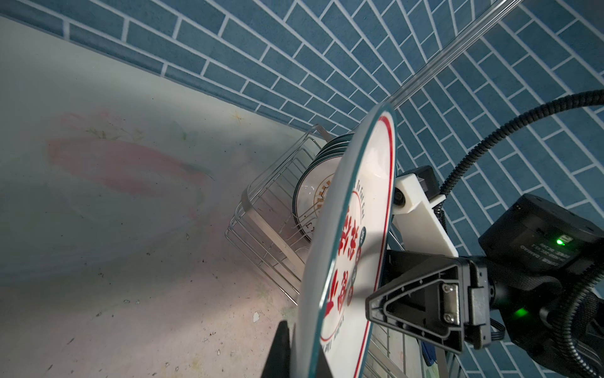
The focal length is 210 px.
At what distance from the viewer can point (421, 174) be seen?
18.8cm

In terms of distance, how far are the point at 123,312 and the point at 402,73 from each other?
0.803m

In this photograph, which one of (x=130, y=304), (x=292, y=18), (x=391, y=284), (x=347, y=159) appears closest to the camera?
(x=347, y=159)

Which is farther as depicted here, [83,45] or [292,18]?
[292,18]

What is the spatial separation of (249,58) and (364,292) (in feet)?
1.479

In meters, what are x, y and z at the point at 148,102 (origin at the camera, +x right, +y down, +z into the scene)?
(-0.226, -0.151, 0.329)

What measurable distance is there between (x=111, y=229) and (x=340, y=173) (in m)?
0.264

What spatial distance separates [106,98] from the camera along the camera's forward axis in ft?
0.949

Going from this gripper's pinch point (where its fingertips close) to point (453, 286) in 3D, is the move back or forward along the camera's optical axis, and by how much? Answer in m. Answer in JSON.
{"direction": "forward", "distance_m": 0.053}

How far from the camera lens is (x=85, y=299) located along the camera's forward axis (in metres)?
0.193

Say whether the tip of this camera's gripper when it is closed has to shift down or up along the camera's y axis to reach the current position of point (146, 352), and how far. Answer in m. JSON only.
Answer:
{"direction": "down", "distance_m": 0.080}

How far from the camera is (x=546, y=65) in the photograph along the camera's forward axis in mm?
508

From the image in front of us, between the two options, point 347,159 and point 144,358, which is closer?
point 347,159

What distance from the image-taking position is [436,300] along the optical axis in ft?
0.499

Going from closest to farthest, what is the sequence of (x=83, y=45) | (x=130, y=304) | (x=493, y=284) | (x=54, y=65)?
(x=493, y=284)
(x=130, y=304)
(x=54, y=65)
(x=83, y=45)

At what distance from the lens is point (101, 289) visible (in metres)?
0.203

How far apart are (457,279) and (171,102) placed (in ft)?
1.439

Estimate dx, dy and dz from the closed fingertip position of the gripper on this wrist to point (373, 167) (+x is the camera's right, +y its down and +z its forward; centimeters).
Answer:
(6.0, -7.7, 6.3)

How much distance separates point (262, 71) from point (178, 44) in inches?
6.40

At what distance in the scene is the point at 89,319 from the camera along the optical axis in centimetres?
18.9

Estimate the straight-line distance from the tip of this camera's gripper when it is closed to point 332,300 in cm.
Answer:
4.5

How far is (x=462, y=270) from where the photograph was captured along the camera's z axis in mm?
154

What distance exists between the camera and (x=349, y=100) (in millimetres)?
652

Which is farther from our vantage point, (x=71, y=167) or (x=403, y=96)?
(x=403, y=96)

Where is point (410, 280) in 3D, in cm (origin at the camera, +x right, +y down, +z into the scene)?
(8.7, 5.2, 15.8)

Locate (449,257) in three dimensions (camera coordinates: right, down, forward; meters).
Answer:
(0.125, 0.038, 0.169)
